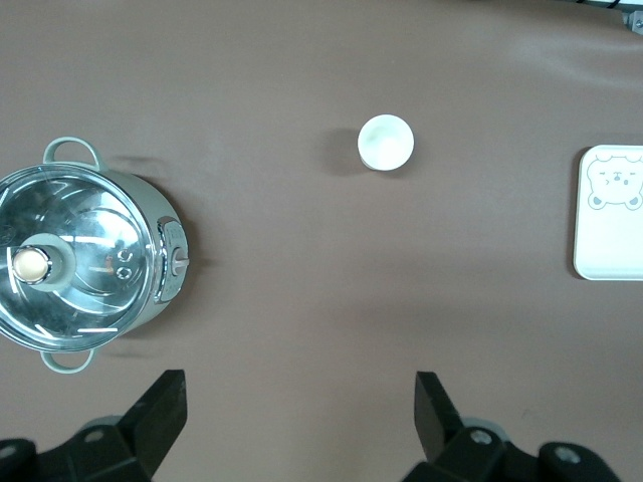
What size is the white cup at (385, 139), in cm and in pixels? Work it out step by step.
True size ≈ 7.7 cm
Edge pixels: (385, 114), (385, 170)
Apparent size = 170 - 114 = 56 px
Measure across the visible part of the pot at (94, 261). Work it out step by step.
True size ≈ 23.6 cm
Edge pixels: (14, 173), (131, 328)
Apparent size = sqrt((131 - 14)^2 + (328 - 173)^2) = 194 px
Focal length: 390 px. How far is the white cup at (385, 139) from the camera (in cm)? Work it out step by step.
Depth = focal length * true size / apparent size = 390 * 7.7 / 56 = 53.6 cm
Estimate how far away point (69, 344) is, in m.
0.499
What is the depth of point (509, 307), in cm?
64.8
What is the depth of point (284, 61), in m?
0.611
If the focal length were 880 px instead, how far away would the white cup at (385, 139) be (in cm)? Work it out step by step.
Depth = focal length * true size / apparent size = 880 * 7.7 / 56 = 121.0 cm
